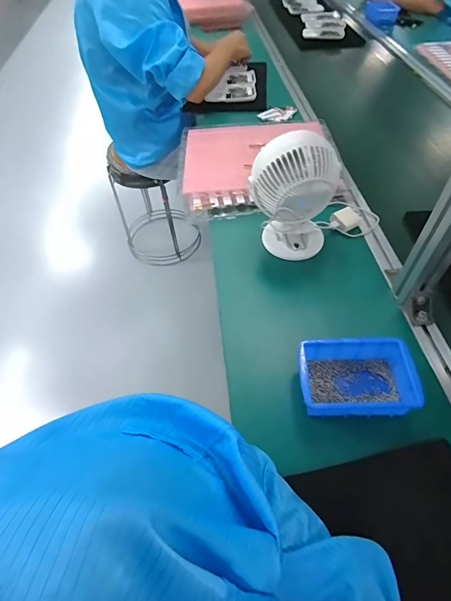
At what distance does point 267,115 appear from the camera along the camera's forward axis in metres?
0.956

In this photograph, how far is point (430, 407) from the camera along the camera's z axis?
484 mm

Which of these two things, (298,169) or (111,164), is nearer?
(298,169)

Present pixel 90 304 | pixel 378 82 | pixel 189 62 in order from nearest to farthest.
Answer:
pixel 189 62 → pixel 378 82 → pixel 90 304

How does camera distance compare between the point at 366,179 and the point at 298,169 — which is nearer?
the point at 298,169

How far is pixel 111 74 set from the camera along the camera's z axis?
99.2 centimetres

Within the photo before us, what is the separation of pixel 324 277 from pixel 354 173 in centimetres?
205.4

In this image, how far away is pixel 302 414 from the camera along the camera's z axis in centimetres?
49.1

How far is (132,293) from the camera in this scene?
2.358 meters

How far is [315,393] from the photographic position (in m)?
0.484

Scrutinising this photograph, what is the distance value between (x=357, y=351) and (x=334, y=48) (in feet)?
4.482

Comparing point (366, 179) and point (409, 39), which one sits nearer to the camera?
point (409, 39)

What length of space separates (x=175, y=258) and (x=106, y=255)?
86.3 cm

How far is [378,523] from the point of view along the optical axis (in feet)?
1.301

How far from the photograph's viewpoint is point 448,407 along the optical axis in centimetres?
48.0

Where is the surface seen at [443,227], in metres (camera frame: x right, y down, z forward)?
(0.280, -0.094, 0.437)

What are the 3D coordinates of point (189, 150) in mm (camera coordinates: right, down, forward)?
(-86, -366, 843)

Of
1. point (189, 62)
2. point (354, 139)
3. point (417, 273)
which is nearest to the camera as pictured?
point (417, 273)

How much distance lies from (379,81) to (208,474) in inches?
84.97

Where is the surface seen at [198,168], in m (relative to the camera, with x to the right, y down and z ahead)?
(-0.062, -0.308, 0.805)

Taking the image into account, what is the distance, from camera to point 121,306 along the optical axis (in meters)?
2.402

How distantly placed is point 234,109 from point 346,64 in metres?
1.166

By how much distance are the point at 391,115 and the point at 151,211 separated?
5.035 ft
